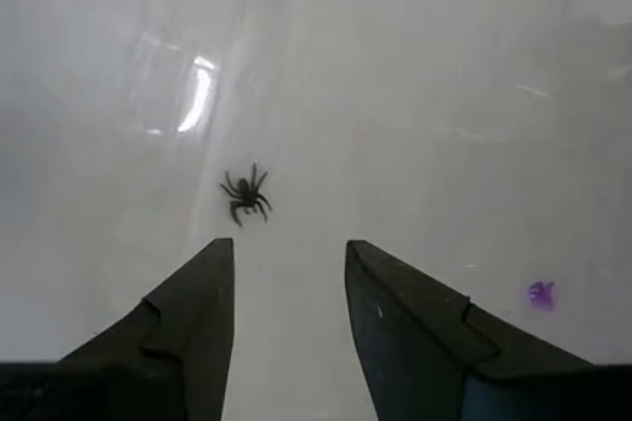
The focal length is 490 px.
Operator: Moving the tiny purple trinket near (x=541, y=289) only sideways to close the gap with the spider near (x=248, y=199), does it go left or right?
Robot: Left
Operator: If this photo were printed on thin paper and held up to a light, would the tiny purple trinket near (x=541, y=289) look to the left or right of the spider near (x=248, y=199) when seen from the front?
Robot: Right
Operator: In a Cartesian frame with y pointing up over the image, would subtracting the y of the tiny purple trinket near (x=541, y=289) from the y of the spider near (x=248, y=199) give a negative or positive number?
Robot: Positive
